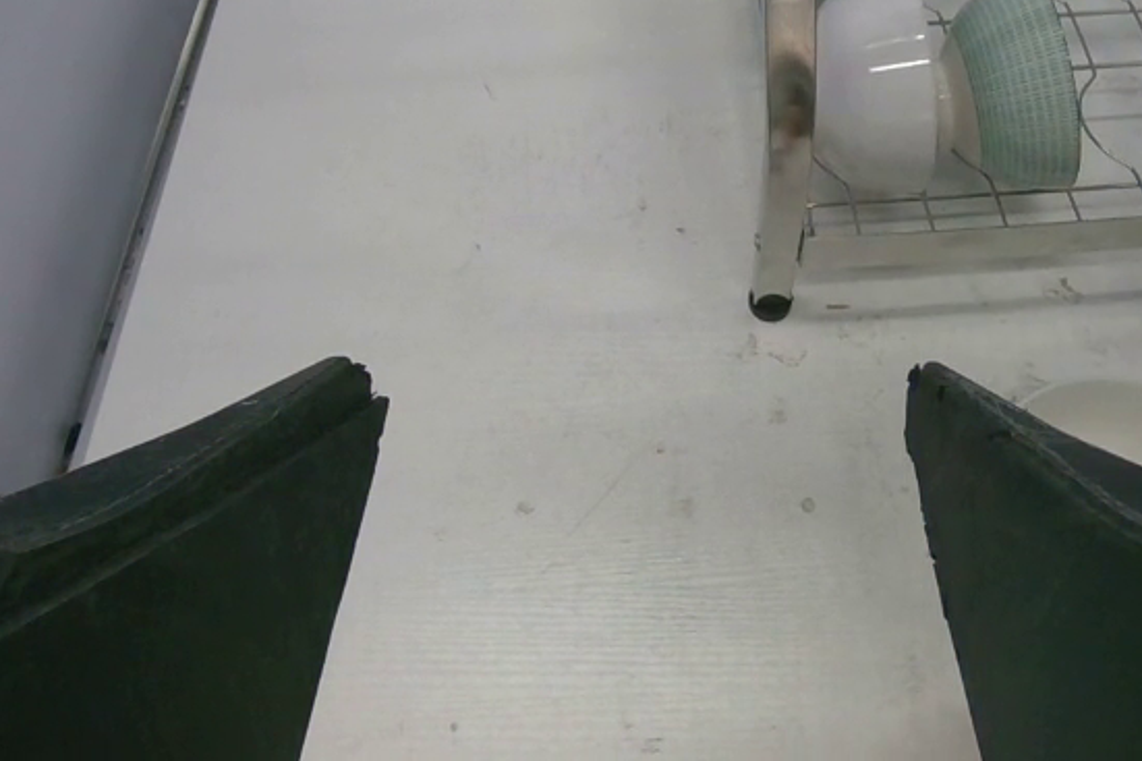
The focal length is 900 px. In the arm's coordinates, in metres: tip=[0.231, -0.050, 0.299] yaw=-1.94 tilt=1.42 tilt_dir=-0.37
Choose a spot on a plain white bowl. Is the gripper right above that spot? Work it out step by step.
Plain white bowl: at (1120, 417)
Where the gripper would land: (665, 646)
Offset right in the picture ≈ 0.217 m
Offset up in the picture ≈ 0.100 m
Picture right, in the arm's axes = (cos(yaw), sin(yaw)) = (cos(-1.94), sin(-1.94)) = (-0.361, -0.933)
Picture up, in the arm's axes = (-sin(yaw), cos(yaw)) = (0.933, -0.361)
Move = offset right × picture right + offset up × picture up = 0.217 × (-0.361, -0.933) + 0.100 × (0.933, -0.361) = (0.015, -0.239) m
New position = tip + move = (0.231, -0.050) + (0.015, -0.239) = (0.246, -0.289) m
Length of the move = √(0.015² + (-0.239)²) = 0.239 m
Lined up (within 0.02 m)? 0.239 ≥ 0.02, so no
